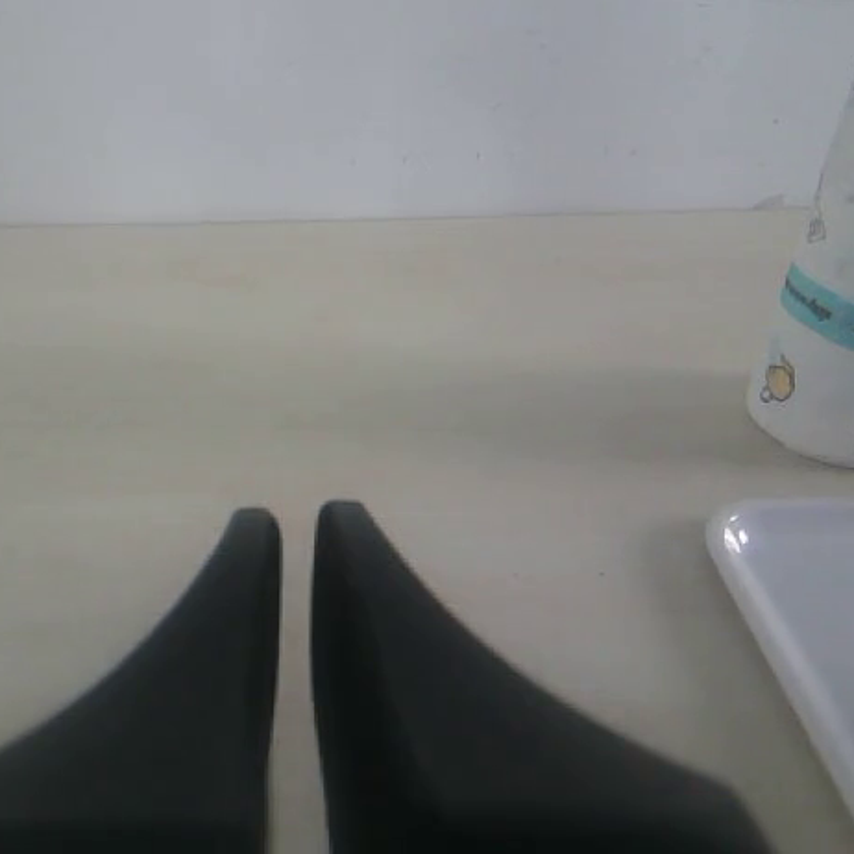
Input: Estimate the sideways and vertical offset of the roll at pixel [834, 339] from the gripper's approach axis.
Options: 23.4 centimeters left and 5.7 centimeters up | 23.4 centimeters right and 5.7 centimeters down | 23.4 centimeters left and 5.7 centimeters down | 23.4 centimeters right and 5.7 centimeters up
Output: 23.4 centimeters right and 5.7 centimeters down
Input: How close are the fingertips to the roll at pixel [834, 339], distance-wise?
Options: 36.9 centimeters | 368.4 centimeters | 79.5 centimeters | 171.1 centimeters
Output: 36.9 centimeters
